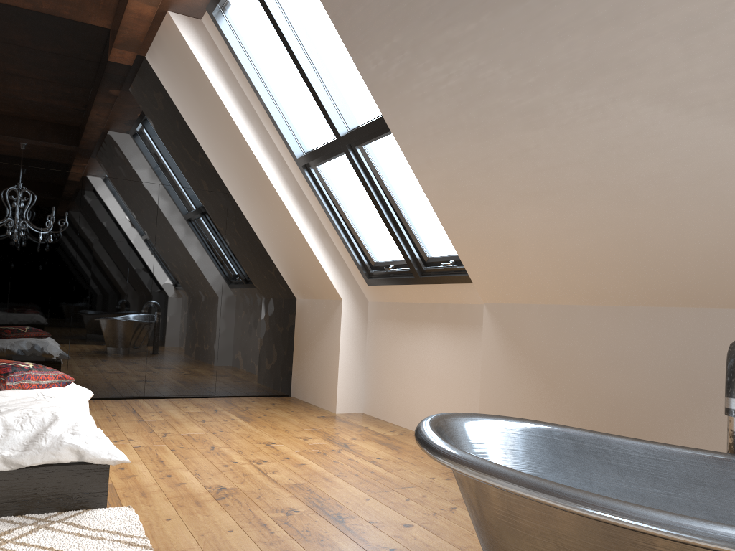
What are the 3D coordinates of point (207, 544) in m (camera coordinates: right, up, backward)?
(-0.60, -1.02, -2.41)

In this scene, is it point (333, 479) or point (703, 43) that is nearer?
point (703, 43)

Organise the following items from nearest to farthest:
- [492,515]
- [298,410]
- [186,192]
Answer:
[492,515] < [298,410] < [186,192]

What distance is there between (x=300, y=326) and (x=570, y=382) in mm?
3661

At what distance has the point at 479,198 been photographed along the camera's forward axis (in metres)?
3.34

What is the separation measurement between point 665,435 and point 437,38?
2.02 meters

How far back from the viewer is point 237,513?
278cm

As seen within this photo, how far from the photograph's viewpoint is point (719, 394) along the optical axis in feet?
8.32

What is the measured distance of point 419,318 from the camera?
500 cm

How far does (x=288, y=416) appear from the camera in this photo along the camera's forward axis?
5.32 metres

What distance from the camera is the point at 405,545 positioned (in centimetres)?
250

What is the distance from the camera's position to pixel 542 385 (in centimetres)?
340

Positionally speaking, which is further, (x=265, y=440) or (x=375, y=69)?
(x=265, y=440)

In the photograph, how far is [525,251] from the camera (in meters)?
3.30

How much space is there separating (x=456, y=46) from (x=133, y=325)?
4209 millimetres

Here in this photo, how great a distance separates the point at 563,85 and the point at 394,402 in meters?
3.30

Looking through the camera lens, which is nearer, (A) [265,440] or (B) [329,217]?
(A) [265,440]

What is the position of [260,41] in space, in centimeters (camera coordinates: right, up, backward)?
(-79, 173, -471)

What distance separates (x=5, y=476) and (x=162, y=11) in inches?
149

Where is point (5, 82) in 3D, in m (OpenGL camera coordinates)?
(-3.08, 1.64, -5.42)

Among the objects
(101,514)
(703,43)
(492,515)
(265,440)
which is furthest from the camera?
(265,440)

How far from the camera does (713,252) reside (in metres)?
2.44

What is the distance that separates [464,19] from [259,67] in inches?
103
